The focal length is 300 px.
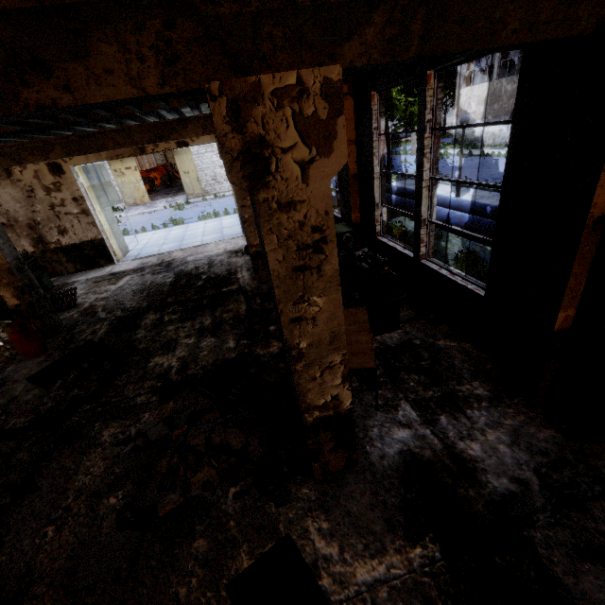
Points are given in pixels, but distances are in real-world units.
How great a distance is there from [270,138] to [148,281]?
1003cm

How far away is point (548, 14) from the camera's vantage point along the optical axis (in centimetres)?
208

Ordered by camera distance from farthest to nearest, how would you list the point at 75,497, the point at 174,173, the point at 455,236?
the point at 174,173 → the point at 455,236 → the point at 75,497

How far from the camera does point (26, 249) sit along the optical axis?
11891 millimetres

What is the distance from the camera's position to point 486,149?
28328mm

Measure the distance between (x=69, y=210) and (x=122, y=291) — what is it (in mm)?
4701

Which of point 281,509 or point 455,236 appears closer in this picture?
point 281,509

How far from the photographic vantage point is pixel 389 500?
3.31 meters

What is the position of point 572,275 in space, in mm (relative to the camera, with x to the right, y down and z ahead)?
(2812, -281, 3152)

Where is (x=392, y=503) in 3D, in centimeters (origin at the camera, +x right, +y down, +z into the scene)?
(98, 218, 328)

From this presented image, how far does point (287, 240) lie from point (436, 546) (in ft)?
10.5

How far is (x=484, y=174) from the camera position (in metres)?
18.5

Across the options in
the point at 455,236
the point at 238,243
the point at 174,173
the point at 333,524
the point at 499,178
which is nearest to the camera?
the point at 333,524

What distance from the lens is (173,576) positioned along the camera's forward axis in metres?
3.00

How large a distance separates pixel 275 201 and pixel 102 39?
1.20 meters

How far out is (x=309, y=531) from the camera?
3164mm

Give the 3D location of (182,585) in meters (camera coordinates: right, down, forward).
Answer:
(-1.16, 2.74, 2.93)

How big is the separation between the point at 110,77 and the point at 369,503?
4223 mm

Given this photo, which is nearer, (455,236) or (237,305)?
(237,305)

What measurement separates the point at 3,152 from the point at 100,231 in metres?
6.41

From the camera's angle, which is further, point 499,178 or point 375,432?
point 499,178

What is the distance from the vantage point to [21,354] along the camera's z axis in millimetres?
7316

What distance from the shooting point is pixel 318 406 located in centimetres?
307
